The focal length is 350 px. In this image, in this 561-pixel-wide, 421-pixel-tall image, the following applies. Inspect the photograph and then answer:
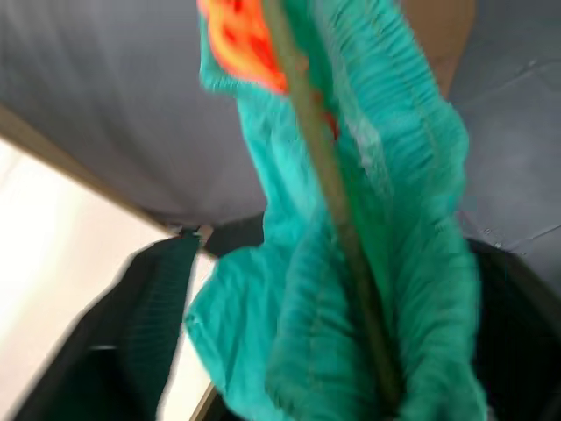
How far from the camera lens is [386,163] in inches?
3.58

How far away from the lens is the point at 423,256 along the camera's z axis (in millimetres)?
72

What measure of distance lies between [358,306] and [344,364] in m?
0.011

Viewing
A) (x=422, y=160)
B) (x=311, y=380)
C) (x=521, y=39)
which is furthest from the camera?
(x=521, y=39)

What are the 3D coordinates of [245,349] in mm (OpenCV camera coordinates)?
(-10, 42, 106)

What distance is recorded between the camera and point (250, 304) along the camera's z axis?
0.367 ft

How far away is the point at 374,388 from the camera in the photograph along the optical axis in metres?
0.066

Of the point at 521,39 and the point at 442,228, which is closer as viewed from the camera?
the point at 442,228

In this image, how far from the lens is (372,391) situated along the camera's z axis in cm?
6.6

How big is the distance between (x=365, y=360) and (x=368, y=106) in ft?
0.217

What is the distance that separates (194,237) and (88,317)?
4.2 cm

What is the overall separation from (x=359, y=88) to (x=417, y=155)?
2.6 cm

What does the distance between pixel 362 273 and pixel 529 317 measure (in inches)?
1.26

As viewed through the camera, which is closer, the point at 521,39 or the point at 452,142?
the point at 452,142

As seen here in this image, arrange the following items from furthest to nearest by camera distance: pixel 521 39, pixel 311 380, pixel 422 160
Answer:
pixel 521 39, pixel 422 160, pixel 311 380

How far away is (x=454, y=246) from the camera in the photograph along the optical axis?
0.072 m

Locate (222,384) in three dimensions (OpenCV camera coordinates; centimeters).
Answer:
(-1.7, 5.3, 10.5)

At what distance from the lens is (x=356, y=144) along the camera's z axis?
0.095 metres

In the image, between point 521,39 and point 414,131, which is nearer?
point 414,131

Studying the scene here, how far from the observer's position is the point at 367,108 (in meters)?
0.097

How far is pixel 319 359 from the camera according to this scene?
0.213 ft

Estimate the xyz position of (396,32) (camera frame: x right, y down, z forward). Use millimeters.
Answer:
(35, -53, 102)

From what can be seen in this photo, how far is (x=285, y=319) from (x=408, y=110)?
0.066 meters
